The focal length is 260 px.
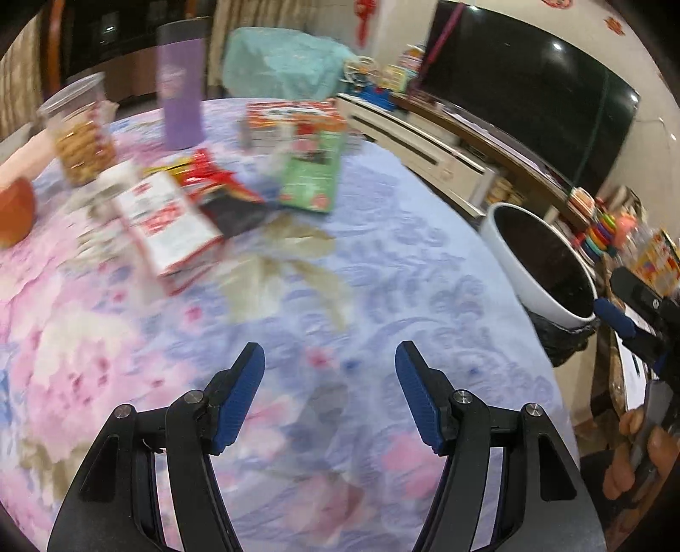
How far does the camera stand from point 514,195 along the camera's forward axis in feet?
3.20

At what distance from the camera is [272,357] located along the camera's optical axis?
0.15 metres

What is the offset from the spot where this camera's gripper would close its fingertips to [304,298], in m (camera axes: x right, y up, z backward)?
(-0.015, 0.022, -0.044)

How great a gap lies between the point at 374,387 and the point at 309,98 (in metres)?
1.89

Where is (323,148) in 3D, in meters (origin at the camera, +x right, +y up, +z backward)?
(-0.004, 0.111, -0.204)

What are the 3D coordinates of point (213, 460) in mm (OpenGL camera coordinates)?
(-60, -95, -103)

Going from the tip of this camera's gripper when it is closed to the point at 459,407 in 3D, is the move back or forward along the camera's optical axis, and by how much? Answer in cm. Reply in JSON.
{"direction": "back", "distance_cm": 6.4}

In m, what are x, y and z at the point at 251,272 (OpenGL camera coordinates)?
(-0.053, 0.005, -0.180)

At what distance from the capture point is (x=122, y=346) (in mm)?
128

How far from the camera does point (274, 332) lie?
0.510 ft

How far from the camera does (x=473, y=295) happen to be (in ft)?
0.66

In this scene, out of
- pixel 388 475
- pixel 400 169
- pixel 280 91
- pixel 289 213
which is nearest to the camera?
pixel 388 475

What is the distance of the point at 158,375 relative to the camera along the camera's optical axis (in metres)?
0.12

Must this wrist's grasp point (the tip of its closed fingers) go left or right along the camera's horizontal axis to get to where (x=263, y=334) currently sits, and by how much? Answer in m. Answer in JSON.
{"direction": "left", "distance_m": 0.038}

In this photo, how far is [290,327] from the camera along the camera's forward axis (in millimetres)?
160

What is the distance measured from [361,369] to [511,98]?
1.47m

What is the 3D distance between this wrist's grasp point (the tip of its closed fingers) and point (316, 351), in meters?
0.02

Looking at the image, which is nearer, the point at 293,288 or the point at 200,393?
the point at 200,393

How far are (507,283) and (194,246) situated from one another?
0.875 feet

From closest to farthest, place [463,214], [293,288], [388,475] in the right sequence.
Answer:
[388,475]
[293,288]
[463,214]

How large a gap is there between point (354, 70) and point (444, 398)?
199.5 centimetres

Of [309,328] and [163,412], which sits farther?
[309,328]

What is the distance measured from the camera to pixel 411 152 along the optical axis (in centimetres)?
128.7

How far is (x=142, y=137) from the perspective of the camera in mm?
324

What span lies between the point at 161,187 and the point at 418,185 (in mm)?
292
